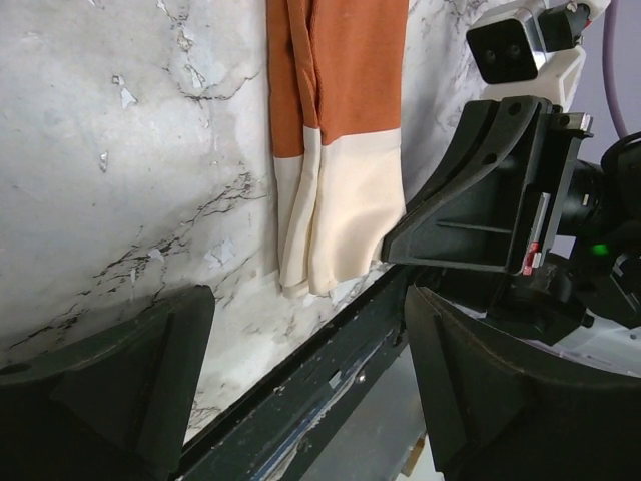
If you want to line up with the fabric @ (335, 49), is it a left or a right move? Right
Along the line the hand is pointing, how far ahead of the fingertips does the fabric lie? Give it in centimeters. 7.2 centimetres
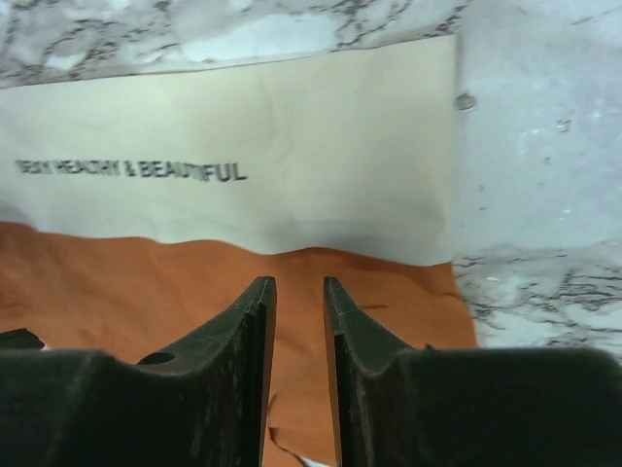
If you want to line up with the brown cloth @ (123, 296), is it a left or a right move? Left
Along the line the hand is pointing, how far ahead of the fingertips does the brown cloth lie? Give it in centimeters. 3.9 centimetres
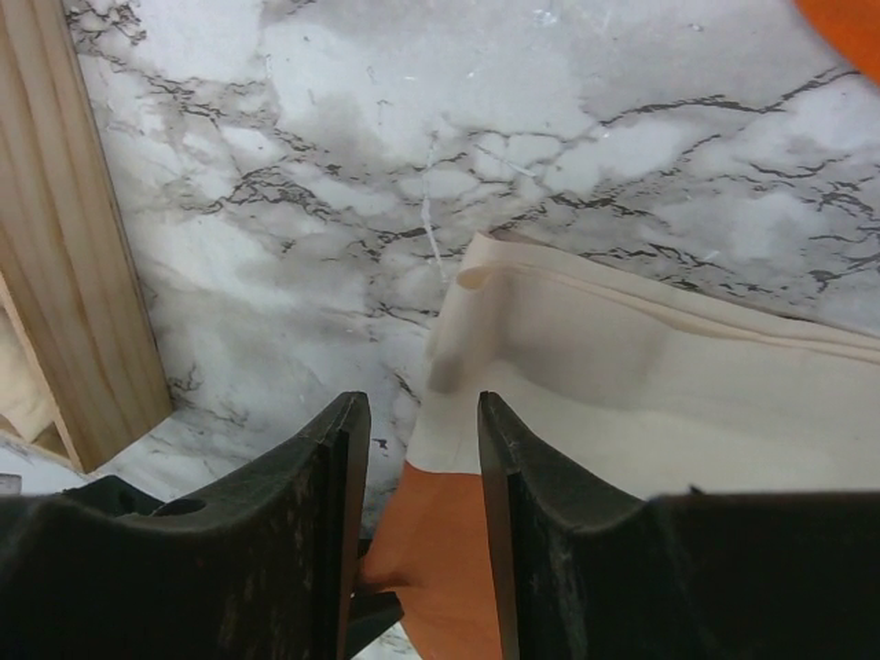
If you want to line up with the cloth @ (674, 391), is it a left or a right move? Right
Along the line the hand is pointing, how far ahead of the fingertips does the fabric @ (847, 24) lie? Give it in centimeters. 2.5 centimetres
